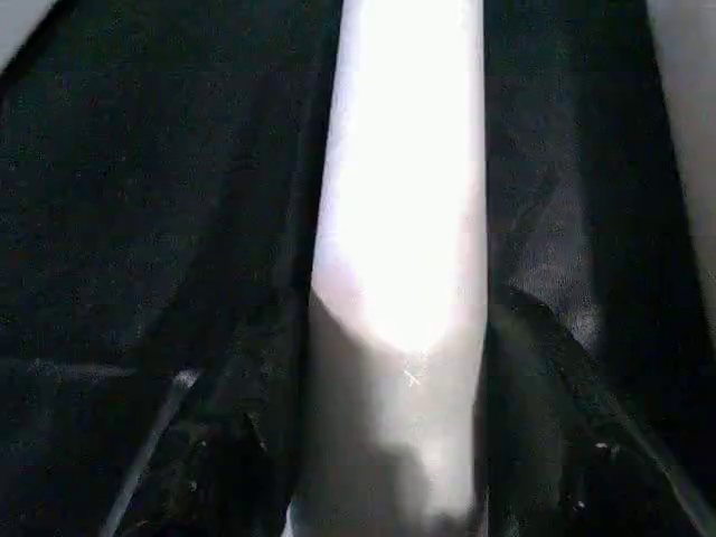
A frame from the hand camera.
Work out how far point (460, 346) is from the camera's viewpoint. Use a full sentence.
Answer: Point (460, 346) lies at roughly 85 millimeters from the camera.
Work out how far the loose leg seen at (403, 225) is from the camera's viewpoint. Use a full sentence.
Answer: The loose leg seen at (403, 225) lies at roughly 89 millimeters from the camera.
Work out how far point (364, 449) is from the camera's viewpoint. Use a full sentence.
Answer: Point (364, 449) lies at roughly 80 millimeters from the camera.
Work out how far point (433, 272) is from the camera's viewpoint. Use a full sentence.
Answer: Point (433, 272) lies at roughly 87 millimeters from the camera.
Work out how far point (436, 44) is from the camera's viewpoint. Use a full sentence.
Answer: Point (436, 44) lies at roughly 100 millimeters from the camera.
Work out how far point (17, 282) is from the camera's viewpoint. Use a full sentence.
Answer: Point (17, 282) lies at roughly 122 millimeters from the camera.
